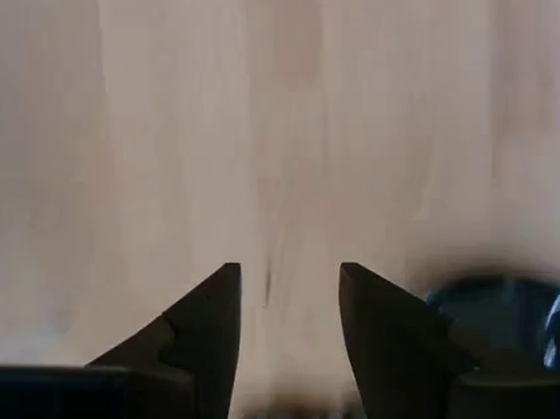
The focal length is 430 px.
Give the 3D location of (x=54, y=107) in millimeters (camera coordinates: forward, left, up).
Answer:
(279, 153, 69)

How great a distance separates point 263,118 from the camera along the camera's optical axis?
0.274m

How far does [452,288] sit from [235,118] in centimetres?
17.1

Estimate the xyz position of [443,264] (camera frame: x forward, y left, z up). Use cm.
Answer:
(28.1, -10.1, -3.5)

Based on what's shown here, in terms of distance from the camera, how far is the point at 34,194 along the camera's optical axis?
0.286 m

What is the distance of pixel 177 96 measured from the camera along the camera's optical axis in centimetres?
27.5

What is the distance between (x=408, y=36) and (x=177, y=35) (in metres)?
0.142

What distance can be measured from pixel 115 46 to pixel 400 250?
8.88 inches

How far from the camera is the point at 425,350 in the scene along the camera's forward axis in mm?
67

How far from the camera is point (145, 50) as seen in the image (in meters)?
0.272

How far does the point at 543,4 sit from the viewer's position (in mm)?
263

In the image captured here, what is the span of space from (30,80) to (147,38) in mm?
88

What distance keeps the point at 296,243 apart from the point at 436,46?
146 mm

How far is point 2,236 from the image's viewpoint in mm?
289

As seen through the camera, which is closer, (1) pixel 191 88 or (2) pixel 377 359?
(2) pixel 377 359

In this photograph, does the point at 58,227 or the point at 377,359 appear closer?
the point at 377,359

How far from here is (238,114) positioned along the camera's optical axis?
10.81 inches

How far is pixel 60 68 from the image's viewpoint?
0.905 ft

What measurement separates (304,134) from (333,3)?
0.080 m

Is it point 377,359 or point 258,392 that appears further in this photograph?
point 258,392

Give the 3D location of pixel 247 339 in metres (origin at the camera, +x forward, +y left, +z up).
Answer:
(0.290, 0.022, -0.087)
